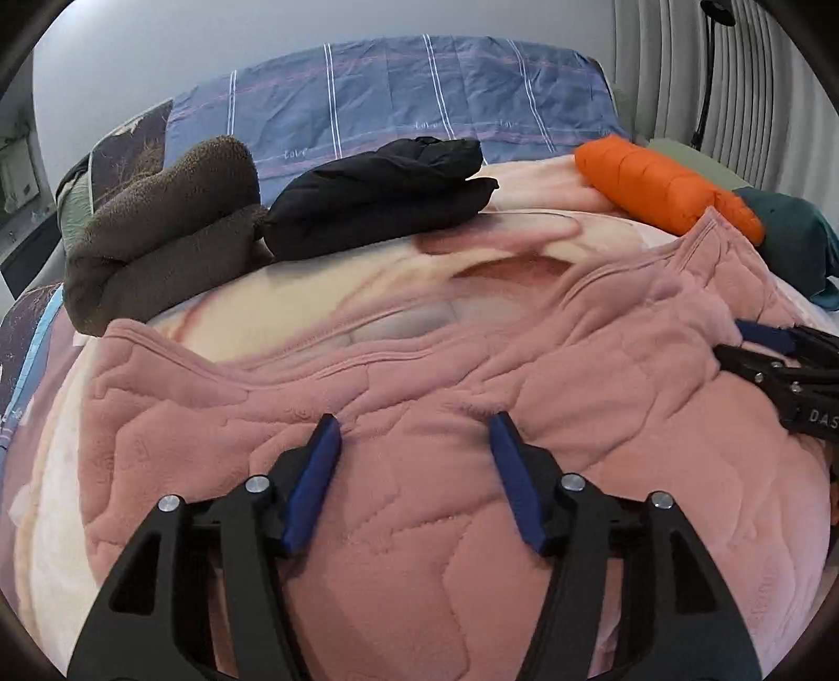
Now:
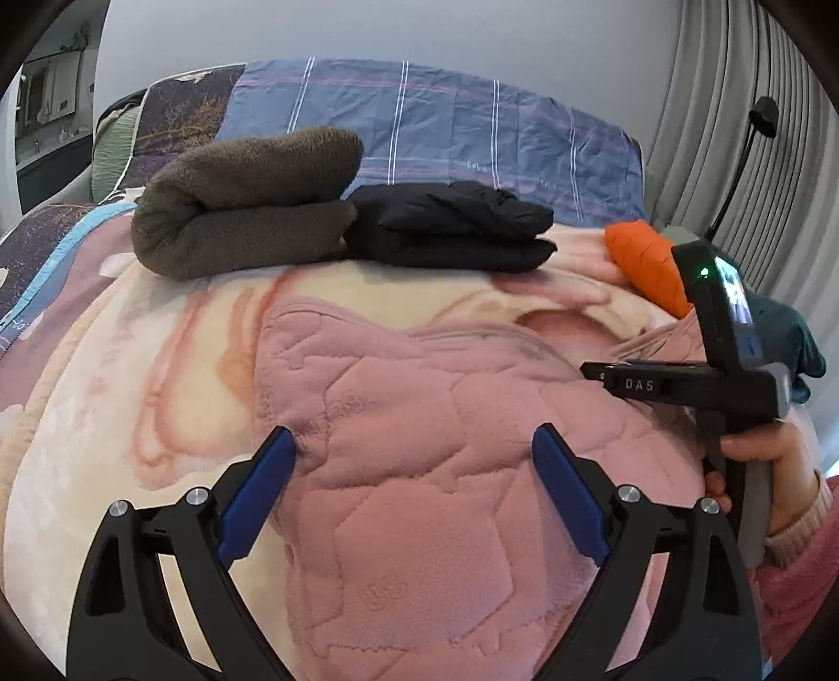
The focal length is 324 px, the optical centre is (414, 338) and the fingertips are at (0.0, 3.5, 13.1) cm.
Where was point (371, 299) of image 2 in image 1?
[270, 307]
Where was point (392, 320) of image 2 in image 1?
[285, 326]
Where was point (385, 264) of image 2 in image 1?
[296, 261]
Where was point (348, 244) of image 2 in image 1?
[269, 249]
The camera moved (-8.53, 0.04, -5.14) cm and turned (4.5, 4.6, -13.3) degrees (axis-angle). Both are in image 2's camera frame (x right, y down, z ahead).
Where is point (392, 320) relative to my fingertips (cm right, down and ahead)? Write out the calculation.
In image 1: (285, 326)
Lens distortion: small
With the camera's turn undone = (285, 326) rotated by (-4.5, -4.6, 13.3) degrees = (258, 318)
Shift in x = 258 - 392 = -134 px
Pixels from centre = 258 - 414 = -156 px
Depth = (focal length * move right - pixels from centre * move ahead) / shift = (324 * (-8.53) - (-156) * (-5.14)) / (-134) = (-2763.72 - 801.84) / (-134) = -3565.56 / (-134) = 26.6 cm
Right of the camera = (x - centre x) * depth / focal length = (392 - 414) * 26.6 / 324 = -1.8 cm
Down from the camera = (y - centre y) * depth / focal length = (320 - 338) * 26.6 / 324 = -1.5 cm
Offset = (right, down, depth) - fingertips = (-1.8, -1.5, 26.6) - (0.0, 3.5, 13.1) = (-1.8, -5.0, 13.5) cm
Between the fingers? no
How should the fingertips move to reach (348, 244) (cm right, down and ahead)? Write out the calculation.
In image 1: (269, 249)
Lens distortion: too large to triangulate
Estimated depth ≈ 33.5 cm
Right of the camera ≈ -7.1 cm
Down from the camera ≈ -10.2 cm
Offset = (right, down, depth) - fingertips = (-7.1, -10.2, 33.5) - (0.0, 3.5, 13.1) = (-7.1, -13.7, 20.4) cm
Between the fingers? no
